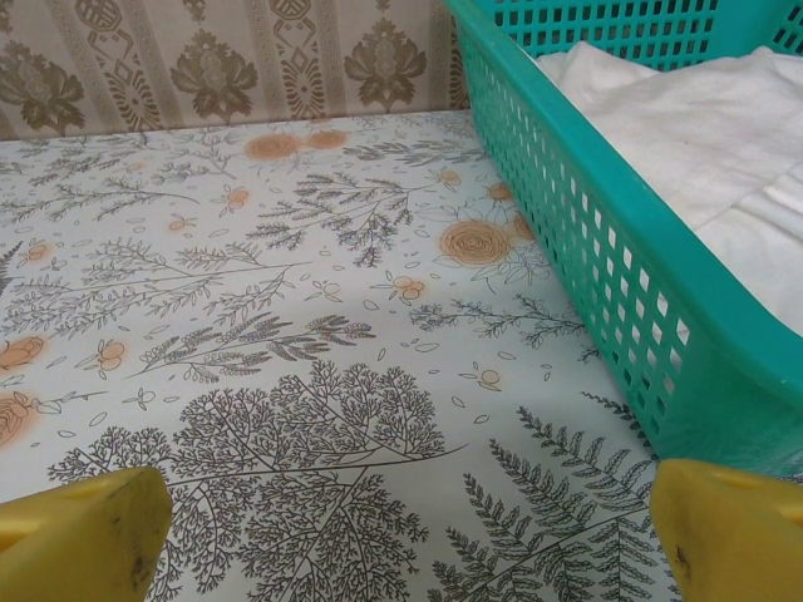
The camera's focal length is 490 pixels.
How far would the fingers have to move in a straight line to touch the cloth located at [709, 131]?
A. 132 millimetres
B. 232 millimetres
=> B
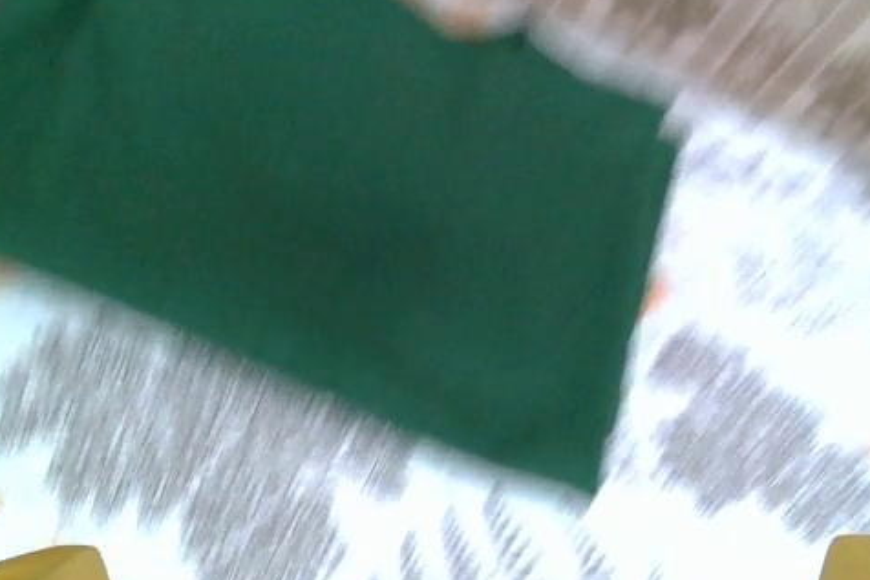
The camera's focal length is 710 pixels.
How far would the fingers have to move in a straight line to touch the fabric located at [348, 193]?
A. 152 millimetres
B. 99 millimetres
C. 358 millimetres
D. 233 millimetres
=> D
